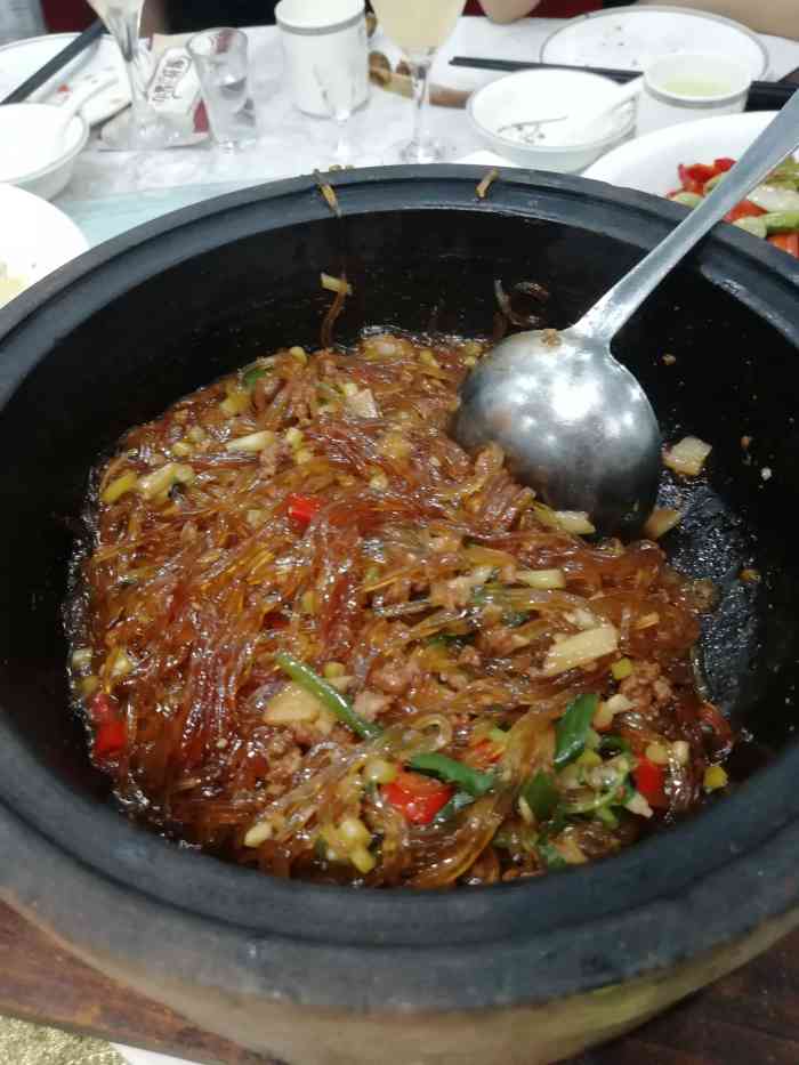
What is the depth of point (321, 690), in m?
0.23
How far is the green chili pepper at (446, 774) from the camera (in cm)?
21.8
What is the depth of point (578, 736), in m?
0.22
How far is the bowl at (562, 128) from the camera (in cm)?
60.2
